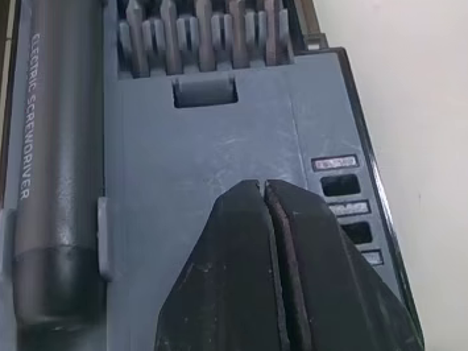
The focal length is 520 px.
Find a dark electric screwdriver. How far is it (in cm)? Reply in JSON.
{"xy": [61, 103], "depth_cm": 10.0}
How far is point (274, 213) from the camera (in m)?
0.085
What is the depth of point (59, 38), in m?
0.106
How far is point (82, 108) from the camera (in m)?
0.101
